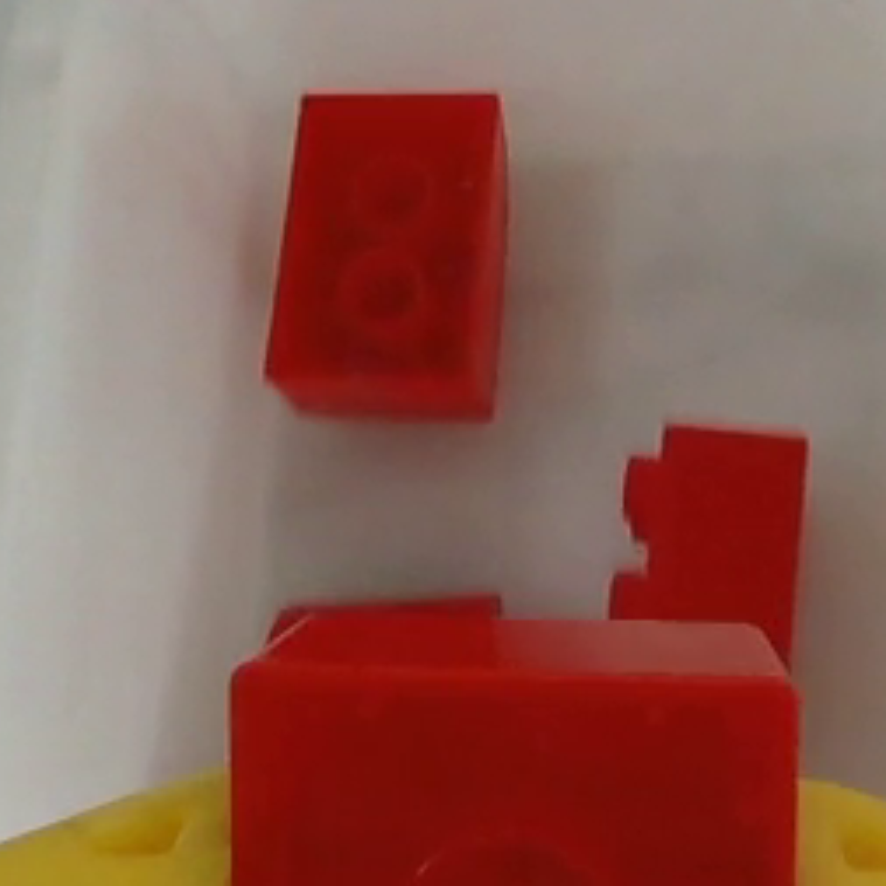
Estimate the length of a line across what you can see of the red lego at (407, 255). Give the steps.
Real size ≈ 3.3 cm
Edges: (281, 247), (501, 261)
Size in pixels = √((501 − 281)² + (261 − 247)²) = 220 px
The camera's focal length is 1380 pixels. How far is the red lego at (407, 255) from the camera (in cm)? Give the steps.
Depth = focal length × real size / size in pixels = 1380 × 3.3 / 220 = 20.7 cm
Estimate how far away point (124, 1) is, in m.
0.17
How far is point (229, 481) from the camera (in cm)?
20.6
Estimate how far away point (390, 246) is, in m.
0.20
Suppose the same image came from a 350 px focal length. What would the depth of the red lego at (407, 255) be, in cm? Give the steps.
Depth = focal length × real size / size in pixels = 350 × 3.3 / 220 = 5.2 cm
